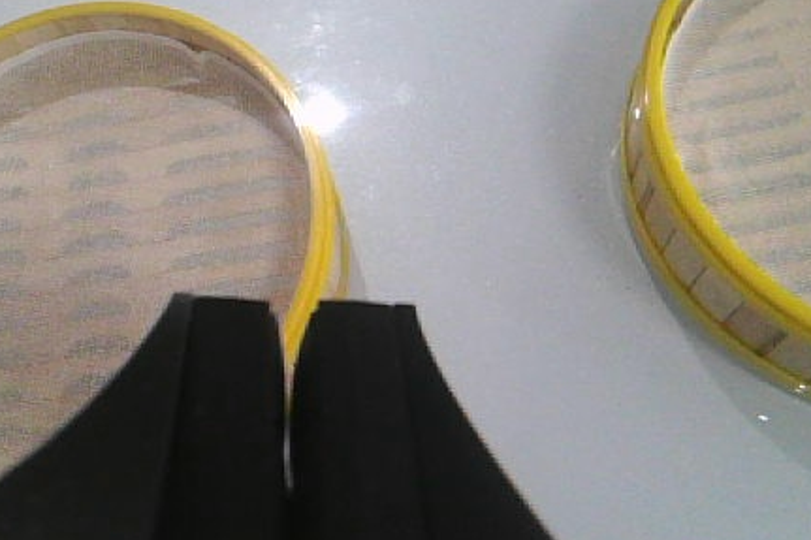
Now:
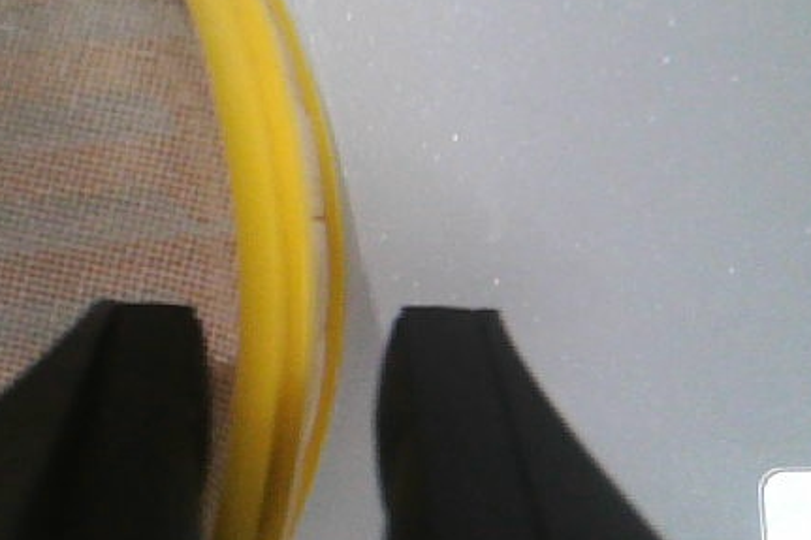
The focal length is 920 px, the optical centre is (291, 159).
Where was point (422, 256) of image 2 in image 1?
[381, 244]
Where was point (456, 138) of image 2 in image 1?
[391, 201]
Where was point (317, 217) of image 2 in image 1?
[339, 226]
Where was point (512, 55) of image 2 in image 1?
[410, 170]
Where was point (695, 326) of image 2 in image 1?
[484, 261]
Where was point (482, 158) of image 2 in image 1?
[401, 207]
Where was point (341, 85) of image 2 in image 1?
[347, 185]
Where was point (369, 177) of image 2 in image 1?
[359, 217]
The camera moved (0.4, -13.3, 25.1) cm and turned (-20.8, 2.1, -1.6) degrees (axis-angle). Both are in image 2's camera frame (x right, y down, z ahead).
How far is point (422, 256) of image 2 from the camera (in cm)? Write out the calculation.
In image 1: (381, 244)
Lens distortion: small
Without the rotation = (381, 244) rotated by (20.8, -2.1, 1.6) degrees = (351, -94)
Disparity in y = -94 - 256 = -350 px
Pixels from centre = -94 - 159 = -253 px
Depth = (focal length · move down - pixels from centre · move ahead) / disparity = (920 · (-13.3) - (-253) · 25.1) / (-350) = (-12236 - (-6350.3)) / (-350) = -5885.7 / (-350) = 16.8 cm
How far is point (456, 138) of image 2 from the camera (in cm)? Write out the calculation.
In image 1: (391, 201)
Lens distortion: small
Without the rotation = (391, 201) rotated by (20.8, -2.1, 1.6) degrees = (364, -140)
Disparity in y = -140 - 138 = -278 px
Pixels from centre = -140 - 159 = -299 px
Depth = (focal length · move down - pixels from centre · move ahead) / disparity = (920 · (-13.3) - (-299) · 25.1) / (-278) = (-12236 - (-7504.9)) / (-278) = -4731.1 / (-278) = 17.0 cm
